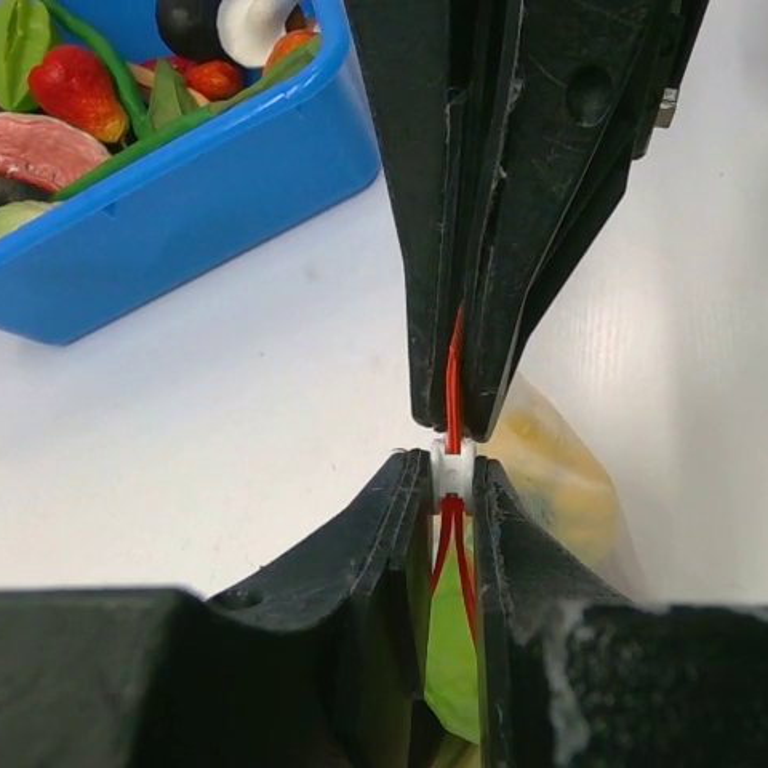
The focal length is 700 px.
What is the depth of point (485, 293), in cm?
13.9
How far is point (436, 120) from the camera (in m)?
0.125
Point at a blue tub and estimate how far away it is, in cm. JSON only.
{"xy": [274, 159], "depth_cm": 47.2}
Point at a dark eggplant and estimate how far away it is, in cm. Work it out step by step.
Position in the image: (199, 48)
Edge pixels: (159, 31), (216, 31)
Size in the image = 216 − 159 = 57 px
Physical size ≈ 5.1 cm
Depth = focal length × physical size ÷ size in the image = 700 × 5.1 ÷ 57 = 62.6 cm
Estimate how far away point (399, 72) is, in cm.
12.2
